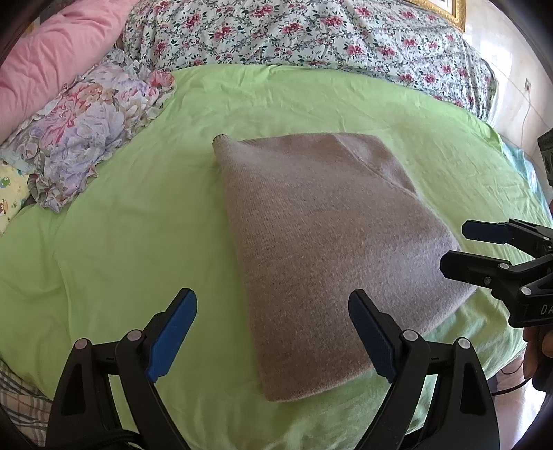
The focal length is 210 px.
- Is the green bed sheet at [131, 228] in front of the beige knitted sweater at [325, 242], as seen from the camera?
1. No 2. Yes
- 1
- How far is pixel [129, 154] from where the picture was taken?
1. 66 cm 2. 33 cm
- 2
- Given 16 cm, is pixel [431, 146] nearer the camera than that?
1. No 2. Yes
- 1
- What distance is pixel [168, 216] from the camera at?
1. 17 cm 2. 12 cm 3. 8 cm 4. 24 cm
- 4
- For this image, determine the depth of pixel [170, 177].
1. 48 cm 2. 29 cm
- 2
